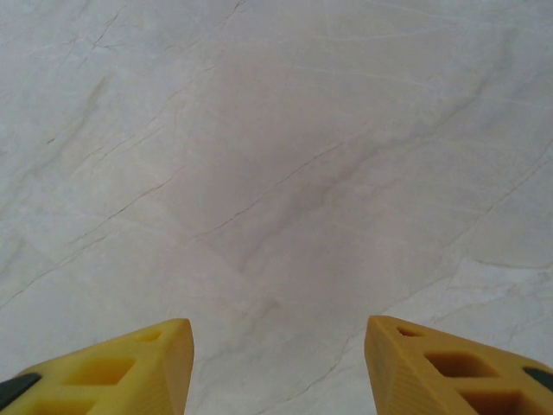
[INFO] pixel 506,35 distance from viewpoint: 161 millimetres
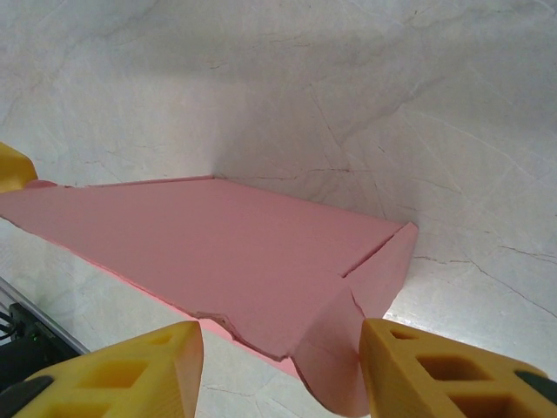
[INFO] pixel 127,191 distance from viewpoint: 183 millimetres
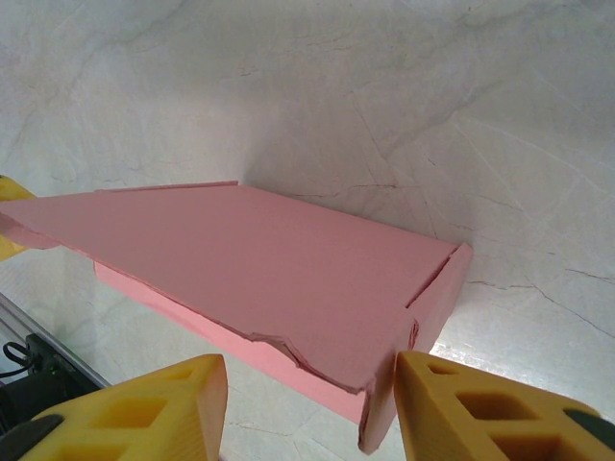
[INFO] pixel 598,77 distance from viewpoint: 151 millimetres
